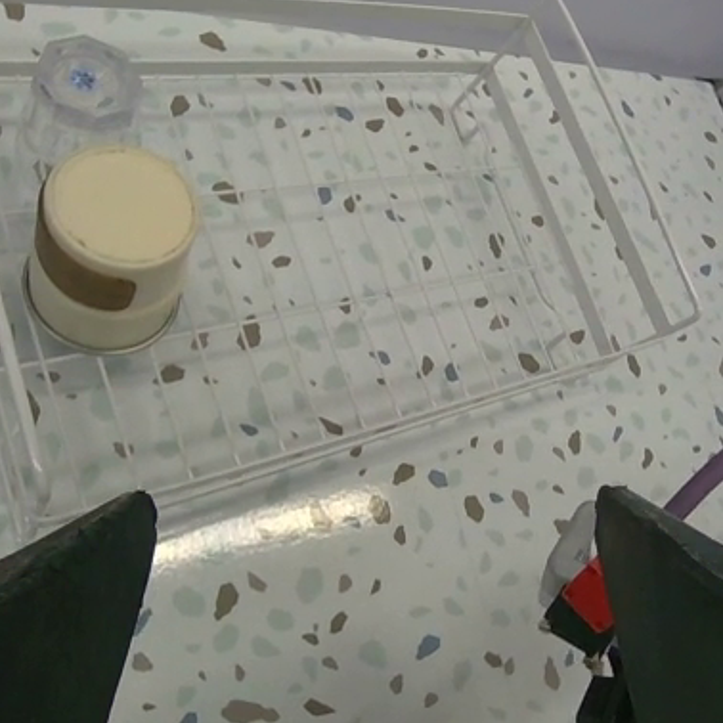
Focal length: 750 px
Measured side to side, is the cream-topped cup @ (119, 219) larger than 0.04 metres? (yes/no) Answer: Yes
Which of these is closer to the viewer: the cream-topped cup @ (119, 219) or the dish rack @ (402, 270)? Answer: The cream-topped cup
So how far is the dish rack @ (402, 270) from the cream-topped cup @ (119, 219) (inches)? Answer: 10.2 inches
